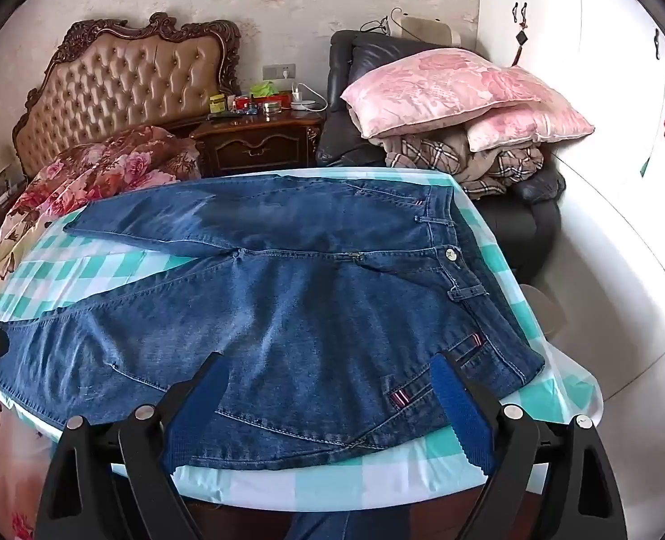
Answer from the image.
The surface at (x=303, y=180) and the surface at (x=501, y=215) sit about 63.3 centimeters from each other.
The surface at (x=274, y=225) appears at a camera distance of 41.2 centimeters.
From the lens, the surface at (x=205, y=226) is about 38.2 centimeters away.
